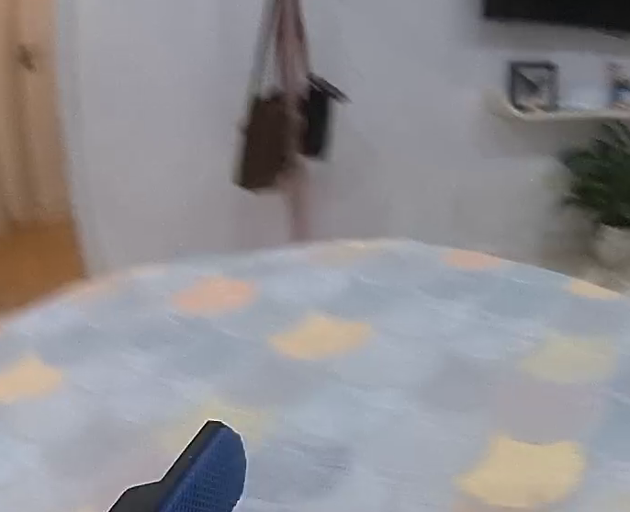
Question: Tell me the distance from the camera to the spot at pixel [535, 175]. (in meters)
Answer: I'd say 1.94 m.

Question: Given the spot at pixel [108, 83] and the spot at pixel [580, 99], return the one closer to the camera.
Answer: The spot at pixel [108, 83] sits closer.

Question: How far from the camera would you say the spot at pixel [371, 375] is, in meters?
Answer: It's about 0.30 m away.

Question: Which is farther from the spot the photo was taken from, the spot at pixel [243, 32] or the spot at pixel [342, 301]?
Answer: It's the spot at pixel [243, 32].

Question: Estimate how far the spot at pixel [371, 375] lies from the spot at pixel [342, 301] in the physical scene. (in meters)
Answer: About 0.08 m, straight-line.

